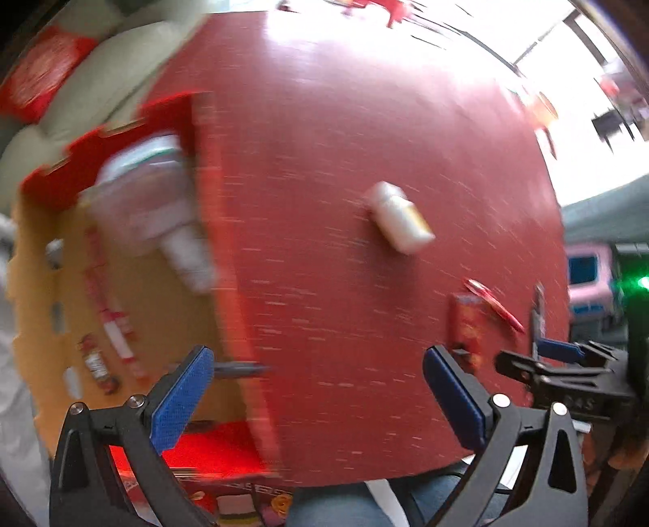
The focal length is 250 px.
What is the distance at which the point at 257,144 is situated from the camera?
0.717 ft

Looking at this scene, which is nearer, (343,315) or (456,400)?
(456,400)

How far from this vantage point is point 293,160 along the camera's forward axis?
8.74 inches

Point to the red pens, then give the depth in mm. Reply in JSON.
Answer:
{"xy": [112, 320], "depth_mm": 169}

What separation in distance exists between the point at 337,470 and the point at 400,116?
404 mm

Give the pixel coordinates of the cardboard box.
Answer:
[37, 292]

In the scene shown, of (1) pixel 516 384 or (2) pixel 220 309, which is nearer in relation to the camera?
(2) pixel 220 309

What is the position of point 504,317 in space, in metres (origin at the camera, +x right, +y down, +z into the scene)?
(0.225, 0.049, 0.238)

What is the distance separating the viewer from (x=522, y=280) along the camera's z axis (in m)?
0.253

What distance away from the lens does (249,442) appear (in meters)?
0.173

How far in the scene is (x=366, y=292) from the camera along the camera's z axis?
21.7cm

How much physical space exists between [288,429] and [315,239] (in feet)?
0.564

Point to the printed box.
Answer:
[95,363]

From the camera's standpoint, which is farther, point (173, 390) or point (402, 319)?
point (402, 319)

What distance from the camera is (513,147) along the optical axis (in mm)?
290

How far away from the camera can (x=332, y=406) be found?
0.660 feet

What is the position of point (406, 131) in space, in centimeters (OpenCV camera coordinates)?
(10.5, -17.2, 24.9)

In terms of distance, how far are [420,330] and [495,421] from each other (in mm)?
170

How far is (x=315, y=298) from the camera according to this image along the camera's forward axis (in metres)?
0.210

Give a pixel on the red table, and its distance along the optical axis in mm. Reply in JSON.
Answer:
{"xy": [325, 142], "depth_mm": 230}

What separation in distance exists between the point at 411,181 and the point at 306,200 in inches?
4.59
